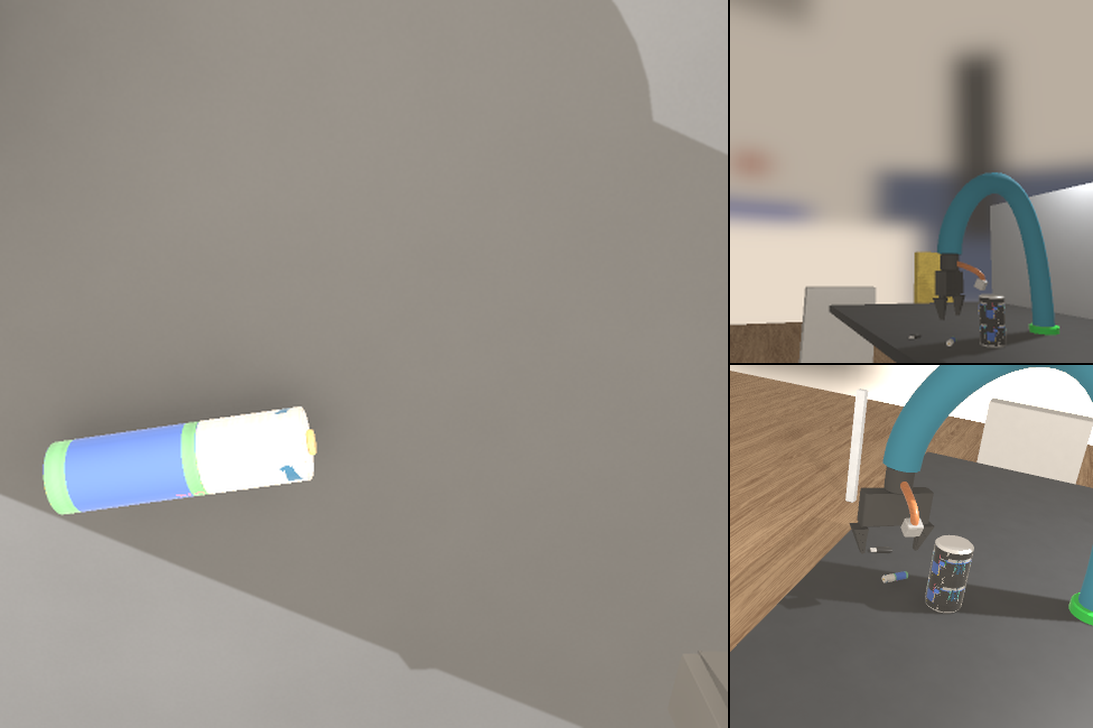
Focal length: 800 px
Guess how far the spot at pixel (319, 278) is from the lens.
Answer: Approx. 0.147 metres.
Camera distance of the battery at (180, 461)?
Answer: Approx. 0.148 metres.
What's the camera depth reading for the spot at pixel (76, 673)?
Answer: Approx. 0.187 metres.
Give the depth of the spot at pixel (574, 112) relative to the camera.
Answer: Approx. 0.137 metres.
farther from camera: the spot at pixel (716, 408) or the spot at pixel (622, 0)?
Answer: The spot at pixel (716, 408).
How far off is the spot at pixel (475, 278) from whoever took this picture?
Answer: Approx. 0.149 metres.
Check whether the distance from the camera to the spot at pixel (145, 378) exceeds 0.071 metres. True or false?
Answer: True.
